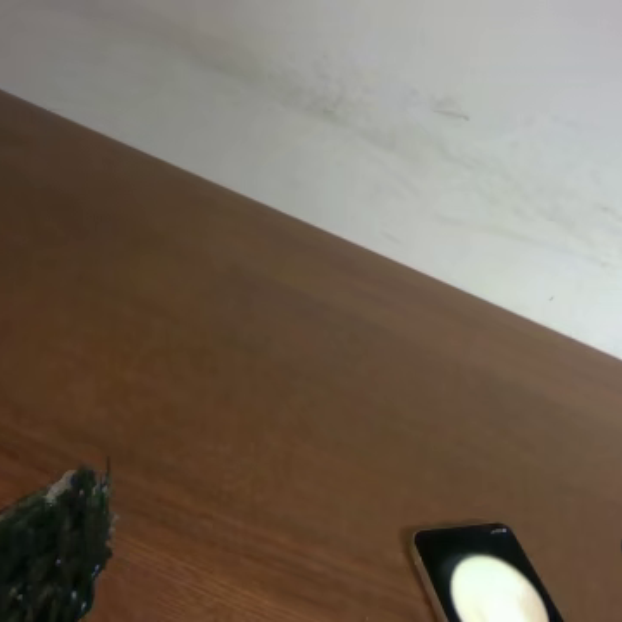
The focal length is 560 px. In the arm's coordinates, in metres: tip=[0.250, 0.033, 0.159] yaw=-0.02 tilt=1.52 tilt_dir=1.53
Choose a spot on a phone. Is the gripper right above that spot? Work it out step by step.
Phone: at (484, 586)
Spot straight below the gripper: below the picture
Error right in the picture ≈ 0.125 m
Error up in the picture ≈ 0.125 m
Picture right, in the arm's axes = (cos(yaw), sin(yaw)) = (cos(-0.02), sin(-0.02)) = (1.000, -0.020)
Picture up, in the arm's axes = (-sin(yaw), cos(yaw)) = (0.020, 1.000)
Move = error right × picture right + error up × picture up = 0.125 × (1.000, -0.020) + 0.125 × (0.020, 1.000) = (0.128, 0.122) m
Goal = tip + move = (0.250, 0.033) + (0.128, 0.122) = (0.378, 0.155) m
Distance to move = √(0.128² + 0.122²) = 0.177 m
Lined up (within 0.02 m)? 0.177 ≥ 0.02, so no
